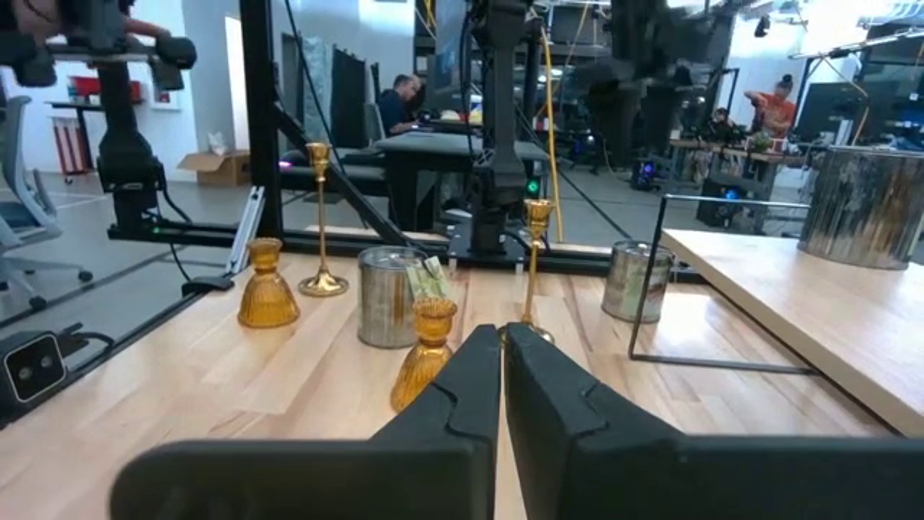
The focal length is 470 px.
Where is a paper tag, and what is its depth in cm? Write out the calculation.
Pixel: (425, 273)
Edges: (412, 286), (445, 276)
Size in pixels = sqrt((445 - 412)**2 + (286 - 276)**2) = 34 px
Physical size ~ 3.7 cm
Distance from the camera = focal length * physical size / size in pixels = 470 * 3.7 / 34 = 51.1 cm
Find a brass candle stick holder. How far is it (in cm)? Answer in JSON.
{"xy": [322, 286], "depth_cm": 63.1}
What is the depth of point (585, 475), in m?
0.056
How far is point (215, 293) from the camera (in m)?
0.608
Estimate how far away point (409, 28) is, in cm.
533.6
